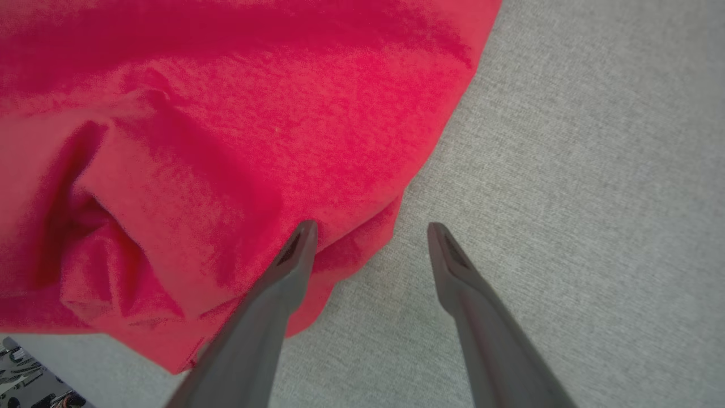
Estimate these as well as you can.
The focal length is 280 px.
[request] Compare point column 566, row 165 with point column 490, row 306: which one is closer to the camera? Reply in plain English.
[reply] Of point column 490, row 306 and point column 566, row 165, the one nearer the lens is point column 490, row 306.
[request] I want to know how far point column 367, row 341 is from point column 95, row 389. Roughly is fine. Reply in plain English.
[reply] As the crow flies, point column 367, row 341 to point column 95, row 389 is 165 mm.
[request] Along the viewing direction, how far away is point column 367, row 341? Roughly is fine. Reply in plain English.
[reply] The depth of point column 367, row 341 is 137 mm.
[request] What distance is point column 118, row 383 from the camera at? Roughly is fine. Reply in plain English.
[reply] Point column 118, row 383 sits 151 mm from the camera.
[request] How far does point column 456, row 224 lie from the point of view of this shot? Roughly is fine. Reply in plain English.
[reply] The camera sees point column 456, row 224 at a depth of 136 mm.
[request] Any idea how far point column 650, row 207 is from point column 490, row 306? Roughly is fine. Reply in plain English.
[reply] The direct distance between point column 650, row 207 and point column 490, row 306 works out to 133 mm.
